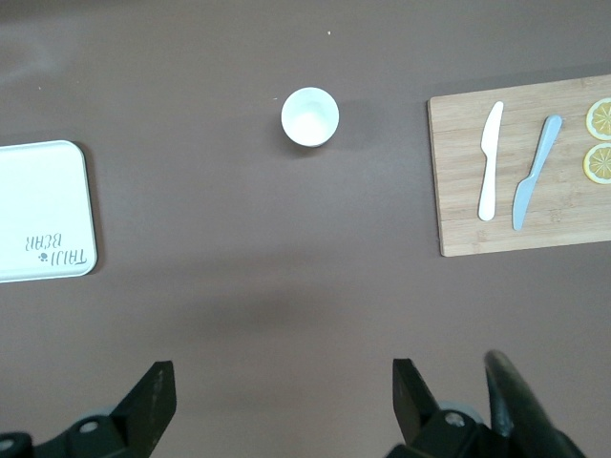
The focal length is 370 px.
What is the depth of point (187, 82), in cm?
57.4
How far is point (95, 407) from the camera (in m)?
0.620
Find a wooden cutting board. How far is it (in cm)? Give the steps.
Pixel: (569, 209)
Opposite edges: (518, 87), (534, 247)
Apparent span = sqrt((534 - 518)**2 + (247 - 87)**2) = 161 px
Physical span ~ 23.8 cm
Depth = focal length * physical span / apparent span = 370 * 23.8 / 161 = 54.7 cm
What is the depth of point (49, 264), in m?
0.605
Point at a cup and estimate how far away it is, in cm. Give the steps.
Pixel: (310, 112)
Opposite edges: (281, 116), (338, 116)
Apparent span = 338 - 281 = 57 px
Physical span ~ 7.6 cm
Depth = focal length * physical span / apparent span = 370 * 7.6 / 57 = 49.3 cm
